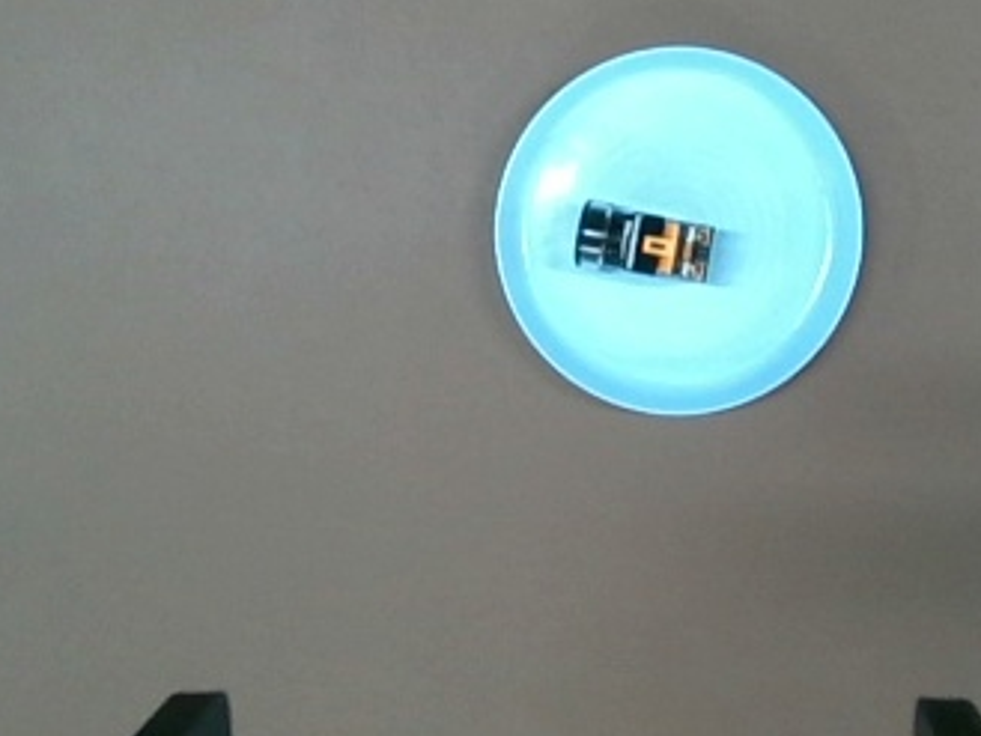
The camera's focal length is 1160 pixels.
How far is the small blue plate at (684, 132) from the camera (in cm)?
58.6
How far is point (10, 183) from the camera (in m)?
0.606
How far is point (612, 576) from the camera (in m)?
0.615
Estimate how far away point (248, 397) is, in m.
0.612
